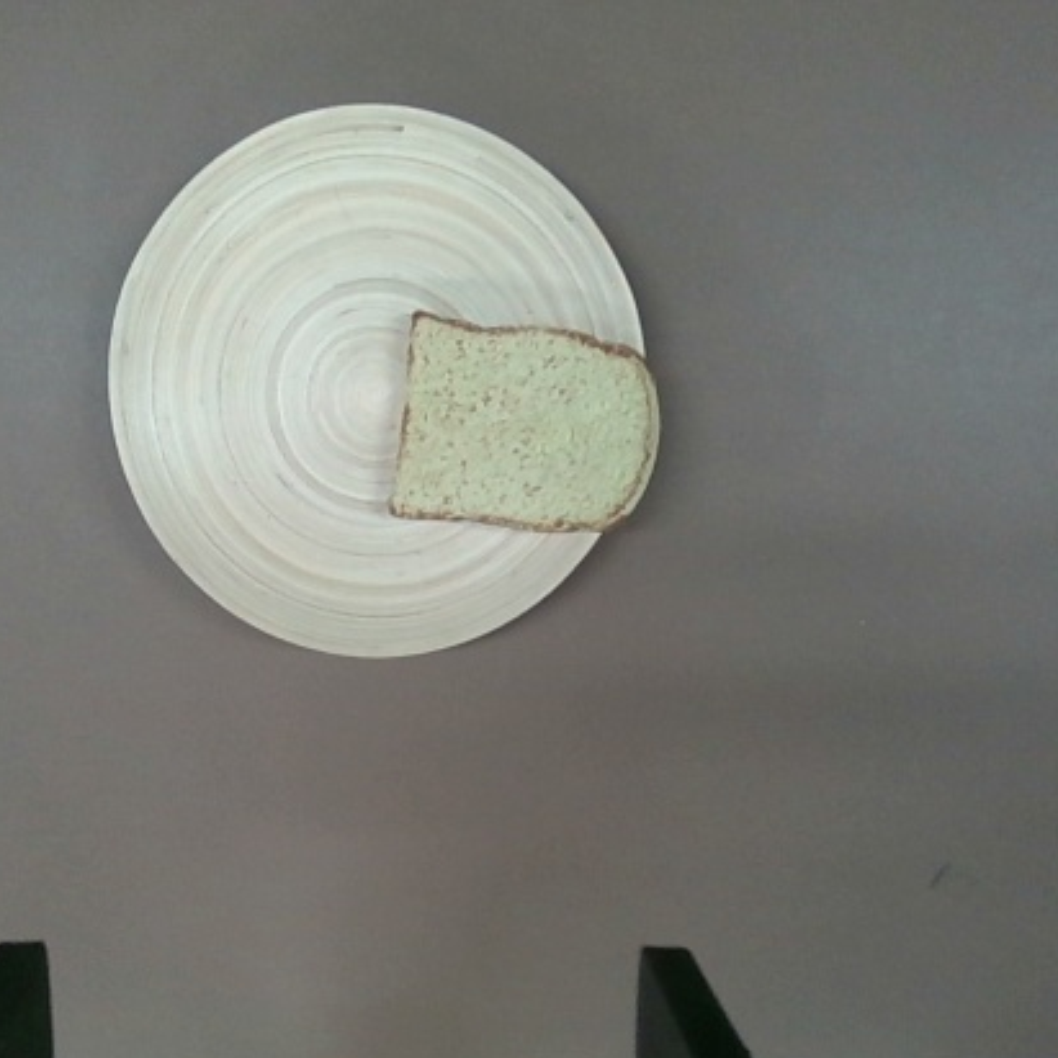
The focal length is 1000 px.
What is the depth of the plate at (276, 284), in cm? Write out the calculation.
True span ≈ 30.4 cm
Opposite edges: (303, 643), (432, 113)
Apparent span = √((432 - 303)² + (643 - 113)²) = 545 px
Depth = focal length × true span / apparent span = 1000 × 30.4 / 545 = 55.8 cm
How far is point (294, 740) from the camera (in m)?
0.653
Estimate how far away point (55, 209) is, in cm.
59.0
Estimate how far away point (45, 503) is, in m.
0.628
